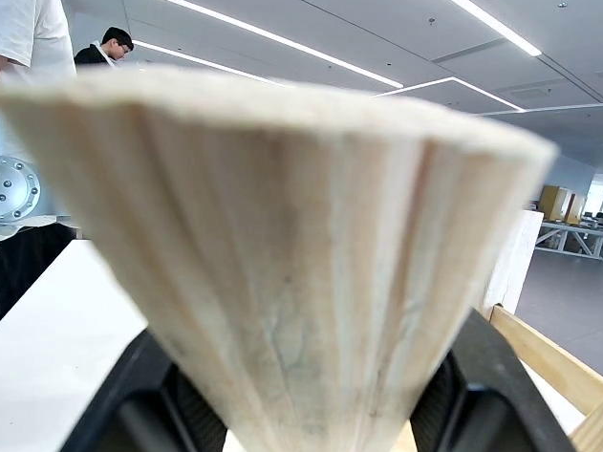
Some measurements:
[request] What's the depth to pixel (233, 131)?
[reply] Roughly 4 cm.
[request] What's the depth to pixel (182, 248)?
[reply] The depth is 5 cm.
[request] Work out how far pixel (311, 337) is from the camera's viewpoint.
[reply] Somewhere near 5 cm.
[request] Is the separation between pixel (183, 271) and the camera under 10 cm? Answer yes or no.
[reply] Yes
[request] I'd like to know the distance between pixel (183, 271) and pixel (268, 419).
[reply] 4 cm or so.
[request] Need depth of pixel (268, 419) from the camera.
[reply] The depth is 6 cm.
